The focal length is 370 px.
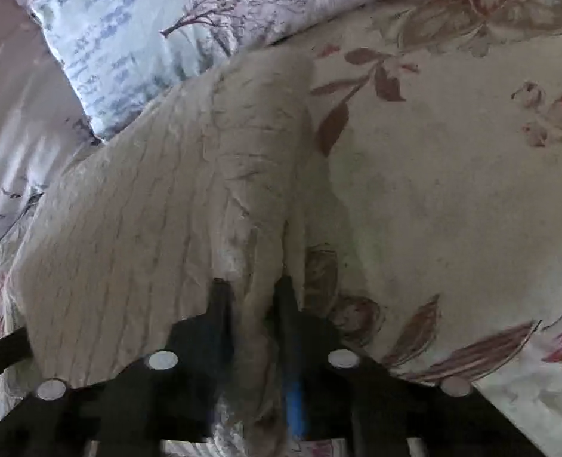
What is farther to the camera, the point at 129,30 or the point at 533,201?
the point at 129,30

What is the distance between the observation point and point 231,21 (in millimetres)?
239

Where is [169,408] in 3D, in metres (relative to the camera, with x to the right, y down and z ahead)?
(-0.023, 0.040, 0.071)

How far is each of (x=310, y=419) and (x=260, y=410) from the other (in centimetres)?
3.7

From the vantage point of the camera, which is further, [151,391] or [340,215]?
[340,215]

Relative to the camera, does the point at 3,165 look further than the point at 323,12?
Yes

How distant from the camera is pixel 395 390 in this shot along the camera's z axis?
72 mm

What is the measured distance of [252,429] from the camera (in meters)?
0.098

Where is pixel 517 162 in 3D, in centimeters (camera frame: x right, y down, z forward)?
(10.0, -2.5, 12.9)

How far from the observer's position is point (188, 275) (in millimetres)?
143

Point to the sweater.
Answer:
[147,215]

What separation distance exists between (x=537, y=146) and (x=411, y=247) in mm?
73

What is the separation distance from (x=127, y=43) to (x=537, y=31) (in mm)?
302

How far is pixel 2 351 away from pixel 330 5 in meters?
0.328

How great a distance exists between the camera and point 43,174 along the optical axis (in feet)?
1.223

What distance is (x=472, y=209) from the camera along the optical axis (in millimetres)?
131

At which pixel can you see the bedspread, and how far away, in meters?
[522,198], 0.121 meters

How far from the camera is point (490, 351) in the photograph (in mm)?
102

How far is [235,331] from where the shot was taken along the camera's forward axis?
4.23 inches
